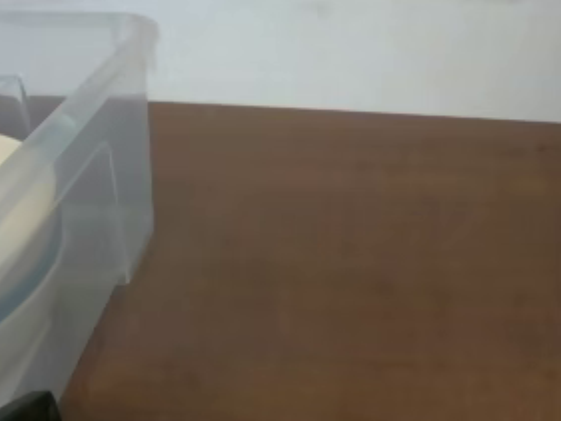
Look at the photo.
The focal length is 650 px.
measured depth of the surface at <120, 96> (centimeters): 33.7
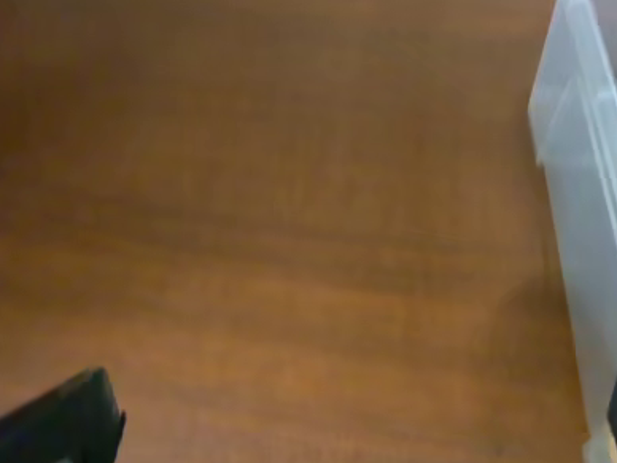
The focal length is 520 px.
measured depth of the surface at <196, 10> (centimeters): 50.3
